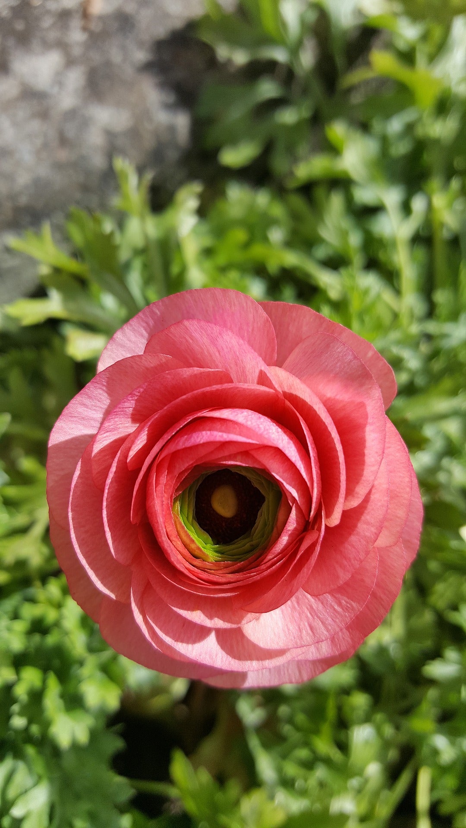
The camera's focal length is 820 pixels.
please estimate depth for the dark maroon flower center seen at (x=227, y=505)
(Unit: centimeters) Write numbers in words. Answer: Seventeen centimetres.
